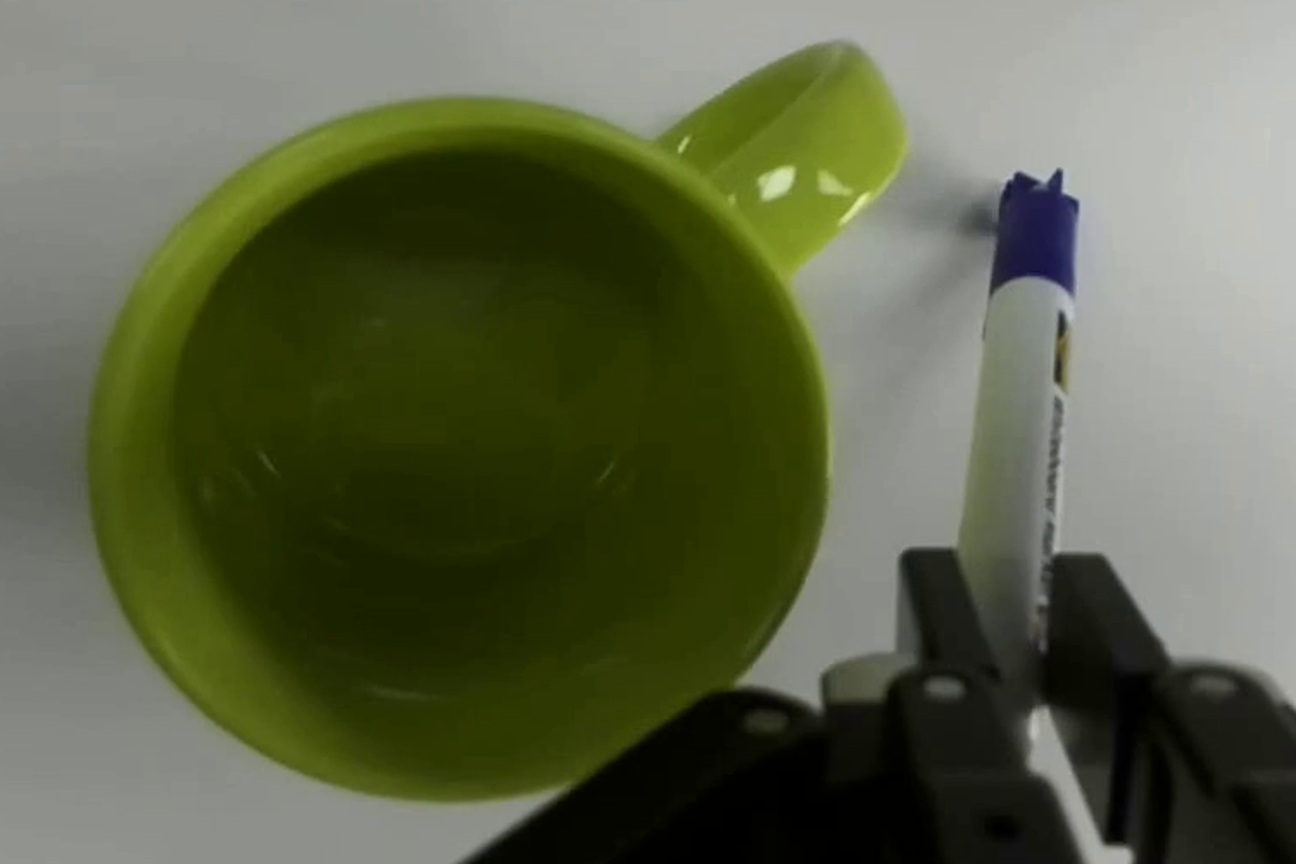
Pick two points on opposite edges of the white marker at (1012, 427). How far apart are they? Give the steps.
Actual span ≈ 1.3 cm
Edges: (974, 423), (1063, 433)
Apparent span = √((1063 - 974)² + (433 - 423)²) = 90 px
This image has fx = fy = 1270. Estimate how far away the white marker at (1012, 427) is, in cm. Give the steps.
Depth = focal length · actual span / apparent span = 1270 · 1.3 / 90 = 18.3 cm
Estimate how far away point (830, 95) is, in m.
0.165
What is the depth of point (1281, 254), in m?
0.278
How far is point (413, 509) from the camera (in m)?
0.221
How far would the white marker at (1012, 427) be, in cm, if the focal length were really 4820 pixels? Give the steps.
Depth = focal length · actual span / apparent span = 4820 · 1.3 / 90 = 69.6 cm
